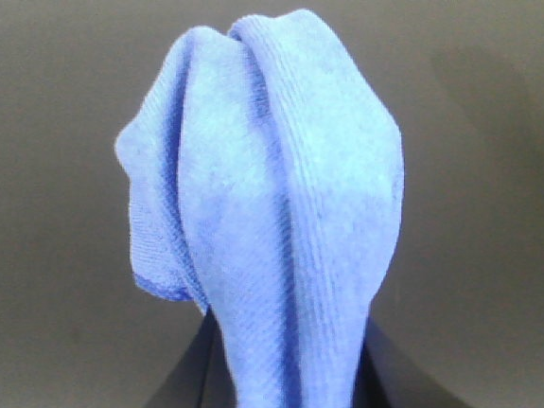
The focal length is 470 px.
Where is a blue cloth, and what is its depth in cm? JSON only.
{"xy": [275, 238], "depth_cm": 9.3}
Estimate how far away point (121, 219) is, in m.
0.345
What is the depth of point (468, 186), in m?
0.387
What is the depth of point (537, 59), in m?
0.471
